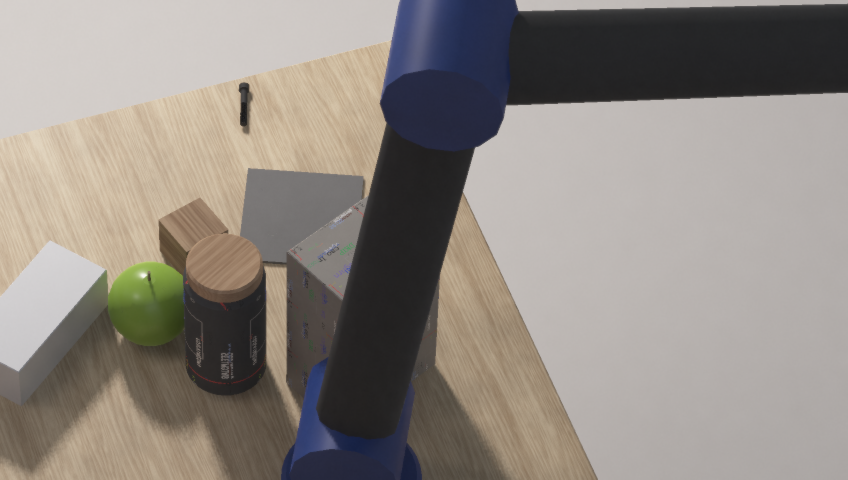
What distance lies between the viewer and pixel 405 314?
290.4 centimetres

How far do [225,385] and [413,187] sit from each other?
1.529ft

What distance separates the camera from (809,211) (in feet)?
13.546

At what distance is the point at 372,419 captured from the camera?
3009 mm

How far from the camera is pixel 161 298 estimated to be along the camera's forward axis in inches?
125.85

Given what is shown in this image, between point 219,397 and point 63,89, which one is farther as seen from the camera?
point 63,89

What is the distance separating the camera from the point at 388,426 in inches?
119.27

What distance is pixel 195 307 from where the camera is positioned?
10.258ft

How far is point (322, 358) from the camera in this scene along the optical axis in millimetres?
3142

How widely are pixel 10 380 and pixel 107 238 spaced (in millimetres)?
186

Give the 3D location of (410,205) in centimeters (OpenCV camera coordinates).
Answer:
(-1.0, -2.4, 279.8)

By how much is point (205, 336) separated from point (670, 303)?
3.269 ft

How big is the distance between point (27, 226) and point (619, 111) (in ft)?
3.445

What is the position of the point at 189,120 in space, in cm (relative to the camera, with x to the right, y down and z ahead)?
(-20.1, -10.3, 339.2)

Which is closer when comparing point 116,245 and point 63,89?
point 116,245

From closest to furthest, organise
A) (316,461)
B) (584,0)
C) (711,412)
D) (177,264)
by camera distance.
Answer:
1. (316,461)
2. (177,264)
3. (711,412)
4. (584,0)

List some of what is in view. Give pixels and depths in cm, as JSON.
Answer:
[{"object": "bolt", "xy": [243, 103], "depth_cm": 339.5}, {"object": "jar", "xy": [225, 314], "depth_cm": 312.0}]

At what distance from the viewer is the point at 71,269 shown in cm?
322.8
